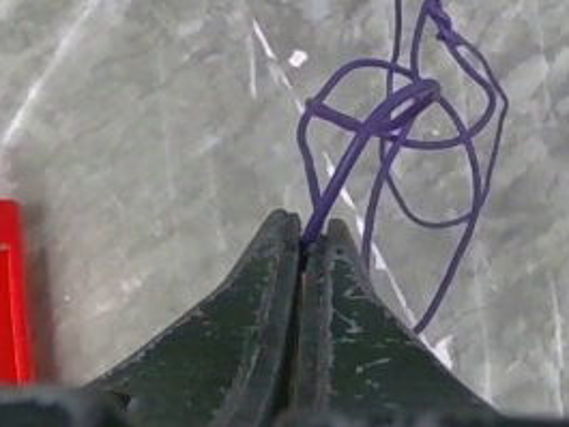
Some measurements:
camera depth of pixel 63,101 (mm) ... 348
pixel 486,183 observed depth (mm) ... 359
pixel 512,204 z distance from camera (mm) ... 360
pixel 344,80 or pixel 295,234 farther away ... pixel 344,80
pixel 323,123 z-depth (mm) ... 356
